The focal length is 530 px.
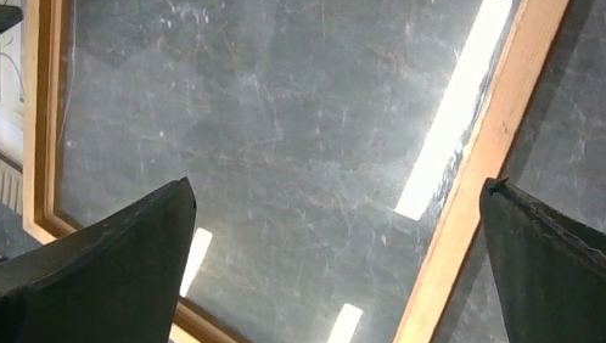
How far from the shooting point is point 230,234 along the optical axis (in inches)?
13.92

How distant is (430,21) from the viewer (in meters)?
0.24

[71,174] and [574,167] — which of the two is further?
[71,174]

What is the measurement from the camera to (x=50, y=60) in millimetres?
398

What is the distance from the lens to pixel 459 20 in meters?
0.23

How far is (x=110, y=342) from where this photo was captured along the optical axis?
10.0 cm

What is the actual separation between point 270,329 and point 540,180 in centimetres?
20.6

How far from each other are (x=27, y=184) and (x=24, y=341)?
41.0 cm

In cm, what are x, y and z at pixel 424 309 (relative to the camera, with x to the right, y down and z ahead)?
(6.6, 7.4, 28.5)

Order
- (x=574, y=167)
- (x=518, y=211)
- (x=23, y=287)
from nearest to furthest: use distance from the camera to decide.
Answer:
(x=23, y=287) → (x=518, y=211) → (x=574, y=167)

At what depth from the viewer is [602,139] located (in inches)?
8.47

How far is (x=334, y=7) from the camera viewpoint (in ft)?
0.87

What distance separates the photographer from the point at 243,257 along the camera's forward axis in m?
0.35

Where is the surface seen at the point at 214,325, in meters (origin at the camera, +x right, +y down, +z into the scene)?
(-0.061, 0.107, 0.384)

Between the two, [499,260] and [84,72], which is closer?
[499,260]

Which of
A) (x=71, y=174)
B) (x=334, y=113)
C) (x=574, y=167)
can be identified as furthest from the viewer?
(x=71, y=174)

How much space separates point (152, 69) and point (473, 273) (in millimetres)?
236

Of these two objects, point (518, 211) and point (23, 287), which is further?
point (518, 211)

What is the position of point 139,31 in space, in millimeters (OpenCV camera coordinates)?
(-106, -92, 346)

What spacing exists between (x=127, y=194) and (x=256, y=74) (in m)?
0.16

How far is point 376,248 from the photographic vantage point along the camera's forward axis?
0.29 m

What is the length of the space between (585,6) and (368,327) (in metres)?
0.21

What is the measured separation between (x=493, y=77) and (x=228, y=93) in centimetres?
15.9
